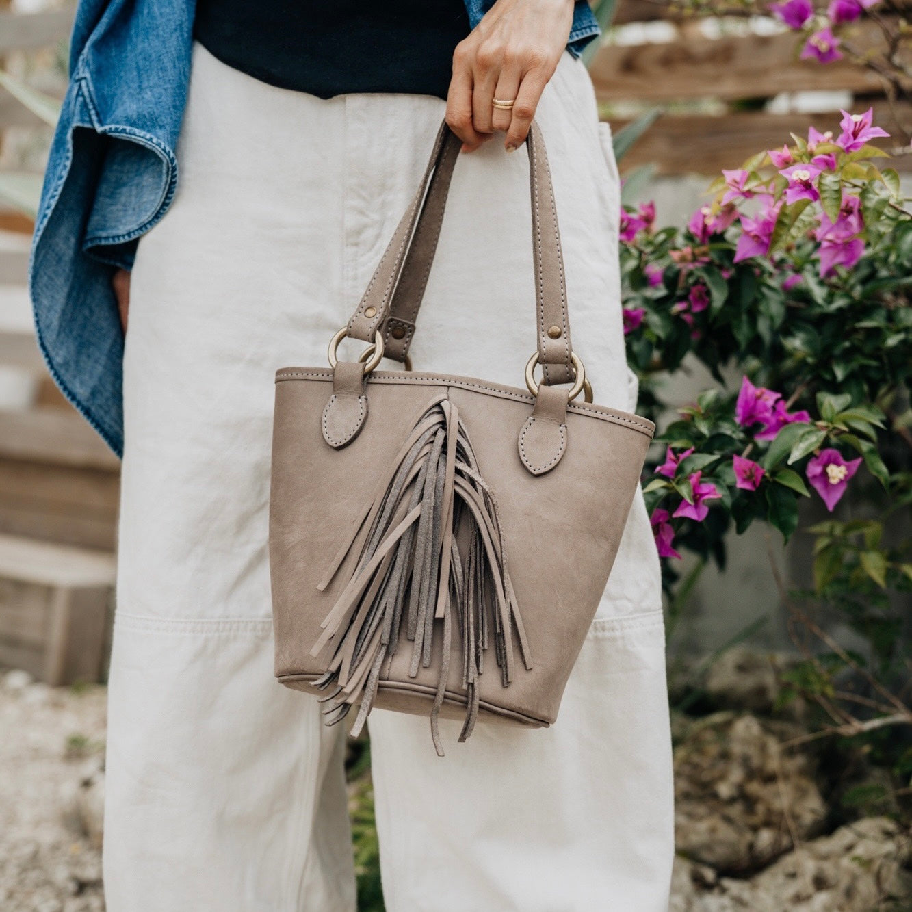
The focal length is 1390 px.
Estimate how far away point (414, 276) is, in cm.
110.8
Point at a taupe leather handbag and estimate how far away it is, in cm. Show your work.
Location: (443, 503)
Opposite edges: (438, 749), (533, 124)
Size in the image = √((533 - 438)² + (749 - 124)²) = 632 px
Real size ≈ 46.8 cm
Distance = focal length × real size / size in the image = 1390 × 46.8 / 632 = 102.9 cm
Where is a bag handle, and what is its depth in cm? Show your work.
Location: (418, 255)
Opposite edges: (369, 285), (560, 252)
Size in the image = √((560 - 369)² + (285 - 252)²) = 194 px
Real size ≈ 15.0 cm
Distance = focal length × real size / size in the image = 1390 × 15.0 / 194 = 107.5 cm
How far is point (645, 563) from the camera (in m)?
1.123
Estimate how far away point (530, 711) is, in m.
1.020
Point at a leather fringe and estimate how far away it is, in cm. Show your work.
Location: (423, 575)
Opposite edges: (355, 734), (456, 408)
Size in the image = √((456 - 355)² + (734 - 408)²) = 341 px
Real size ≈ 24.8 cm
Distance = focal length × real size / size in the image = 1390 × 24.8 / 341 = 101.1 cm
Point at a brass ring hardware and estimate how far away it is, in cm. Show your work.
Location: (572, 389)
Opposite edges: (525, 370), (591, 385)
Size in the image = √((591 - 525)² + (385 - 370)²) = 68 px
Real size ≈ 5.1 cm
Distance = focal length × real size / size in the image = 1390 × 5.1 / 68 = 104.2 cm
